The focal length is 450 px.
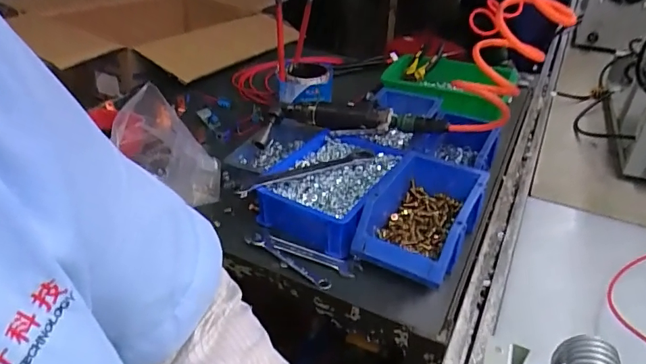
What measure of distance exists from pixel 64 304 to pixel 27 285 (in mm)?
19

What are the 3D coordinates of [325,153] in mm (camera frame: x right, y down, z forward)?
(4, -43, 690)

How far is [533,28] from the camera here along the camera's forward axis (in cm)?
121.6

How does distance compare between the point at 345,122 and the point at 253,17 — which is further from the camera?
the point at 253,17

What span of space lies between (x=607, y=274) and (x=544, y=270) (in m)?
0.075

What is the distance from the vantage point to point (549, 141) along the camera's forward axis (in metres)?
0.844

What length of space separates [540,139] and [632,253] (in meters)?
0.319

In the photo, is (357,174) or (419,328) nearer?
(419,328)

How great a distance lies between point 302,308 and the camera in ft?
3.075

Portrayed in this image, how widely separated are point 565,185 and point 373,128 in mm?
329

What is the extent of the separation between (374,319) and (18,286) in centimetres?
37.6

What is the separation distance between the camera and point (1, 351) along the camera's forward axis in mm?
171

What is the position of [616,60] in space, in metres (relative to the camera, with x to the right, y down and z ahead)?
(0.635, -0.262, 0.978)

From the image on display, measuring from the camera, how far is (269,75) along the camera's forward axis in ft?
3.382

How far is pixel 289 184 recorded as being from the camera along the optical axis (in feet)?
1.995

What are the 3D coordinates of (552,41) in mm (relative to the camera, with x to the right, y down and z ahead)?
(636, -389, 1254)

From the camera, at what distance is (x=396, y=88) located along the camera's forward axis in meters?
0.840

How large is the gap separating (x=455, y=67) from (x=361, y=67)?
24.0cm

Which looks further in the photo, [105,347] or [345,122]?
[345,122]

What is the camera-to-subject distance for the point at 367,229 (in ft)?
1.756

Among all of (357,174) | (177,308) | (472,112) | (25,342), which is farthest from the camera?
(472,112)

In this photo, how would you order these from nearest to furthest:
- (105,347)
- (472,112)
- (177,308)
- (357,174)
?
1. (105,347)
2. (177,308)
3. (357,174)
4. (472,112)

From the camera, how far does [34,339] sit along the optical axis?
0.182 meters
